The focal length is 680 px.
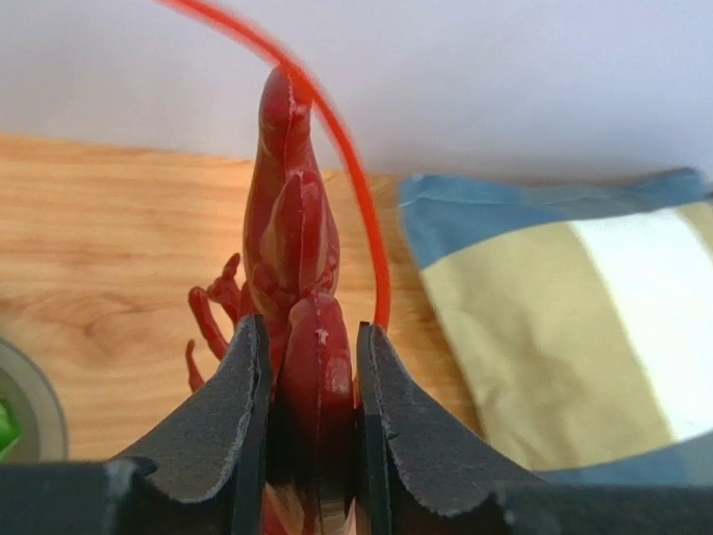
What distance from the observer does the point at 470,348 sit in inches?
22.83

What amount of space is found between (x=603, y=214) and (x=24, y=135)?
0.491 metres

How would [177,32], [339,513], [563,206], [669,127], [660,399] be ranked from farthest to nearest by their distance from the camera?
[669,127]
[563,206]
[660,399]
[177,32]
[339,513]

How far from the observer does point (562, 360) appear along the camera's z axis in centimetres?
55.2

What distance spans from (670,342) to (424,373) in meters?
0.208

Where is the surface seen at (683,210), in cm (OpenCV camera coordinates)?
(31.4, -5.5, 66.2)

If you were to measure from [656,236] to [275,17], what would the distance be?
393mm

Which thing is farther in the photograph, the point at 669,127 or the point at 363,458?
the point at 669,127

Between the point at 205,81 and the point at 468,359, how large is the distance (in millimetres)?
312

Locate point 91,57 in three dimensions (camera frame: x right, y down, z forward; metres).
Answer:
(-0.175, -0.139, 0.434)

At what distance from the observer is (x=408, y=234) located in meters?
0.565

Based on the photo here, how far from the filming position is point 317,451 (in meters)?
0.109

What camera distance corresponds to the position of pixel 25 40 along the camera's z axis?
406mm

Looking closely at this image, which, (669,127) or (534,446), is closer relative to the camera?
(534,446)

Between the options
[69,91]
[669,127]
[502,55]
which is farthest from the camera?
[669,127]

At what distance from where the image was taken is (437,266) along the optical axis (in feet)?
1.878

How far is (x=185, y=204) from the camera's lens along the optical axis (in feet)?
1.817

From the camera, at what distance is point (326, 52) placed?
18.47 inches

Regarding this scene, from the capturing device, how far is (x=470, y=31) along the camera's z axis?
1.546ft

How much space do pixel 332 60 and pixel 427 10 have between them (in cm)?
7.6

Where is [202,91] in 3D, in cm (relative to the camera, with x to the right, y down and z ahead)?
(-11.4, -13.0, 49.0)

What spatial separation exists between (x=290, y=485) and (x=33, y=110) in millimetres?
454

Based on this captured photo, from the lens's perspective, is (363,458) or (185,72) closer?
(363,458)
